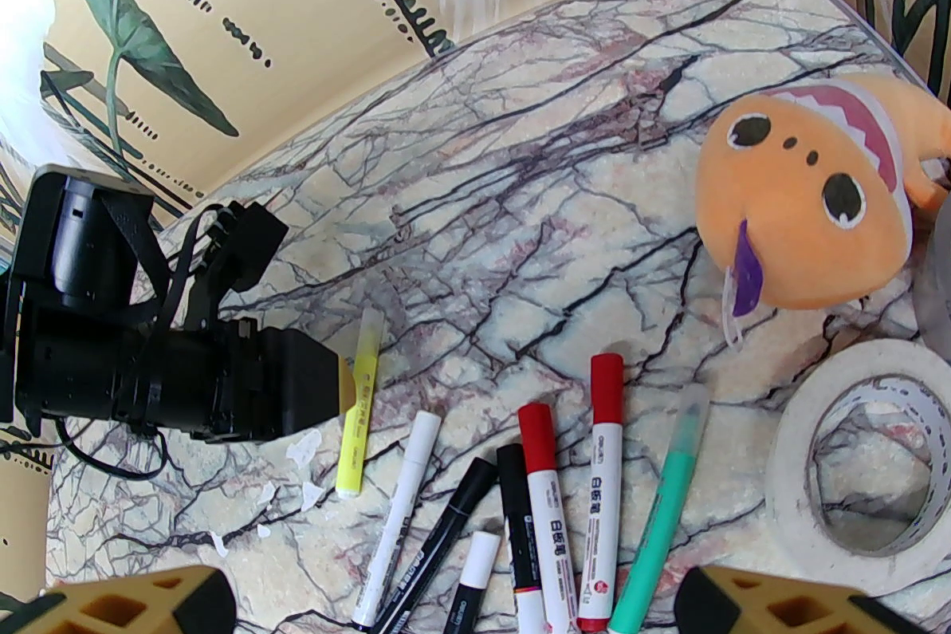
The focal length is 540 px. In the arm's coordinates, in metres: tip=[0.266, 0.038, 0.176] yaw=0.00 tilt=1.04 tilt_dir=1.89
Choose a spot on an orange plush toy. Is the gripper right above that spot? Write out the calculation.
Orange plush toy: pixel (809, 174)
Going straight down, the gripper lands at: (634, 552)
Offset right in the image ≈ 0.110 m
Offset up in the image ≈ 0.131 m
Image right, in the arm's axes = (cos(yaw), sin(yaw)) = (cos(0.00), sin(0.00)) = (1.000, 0.000)
Image up, in the arm's axes = (-sin(yaw), cos(yaw)) = (0.000, 1.000)
Move = offset right * image right + offset up * image up = 0.110 * (1.000, 0.000) + 0.131 * (0.000, 1.000) = (0.110, 0.131) m
Target = tip + move = (0.266, 0.038) + (0.110, 0.131) = (0.376, 0.169) m
Length of the move = sqrt(0.110^2 + 0.131^2) = 0.171 m
Lined up (within 0.02 m)? 0.171 >= 0.02, so no
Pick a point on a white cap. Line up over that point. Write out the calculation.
White cap: pixel (483, 548)
Going straight down, the gripper lands at: (634, 552)
Offset right in the image ≈ -0.080 m
Offset up in the image ≈ 0.008 m
Image right, in the arm's axes = (cos(yaw), sin(yaw)) = (cos(0.00), sin(0.00)) = (1.000, 0.000)
Image up, in the arm's axes = (-sin(yaw), cos(yaw)) = (0.000, 1.000)
Move = offset right * image right + offset up * image up = -0.080 * (1.000, 0.000) + 0.008 * (0.000, 1.000) = (-0.080, 0.008) m
Target = tip + move = (0.266, 0.038) + (-0.080, 0.008) = (0.186, 0.046) m
Length of the move = sqrt((-0.080)^2 + 0.008^2) = 0.080 m
Lined up to begin with (within 0.02 m)? 0.080 >= 0.02, so no
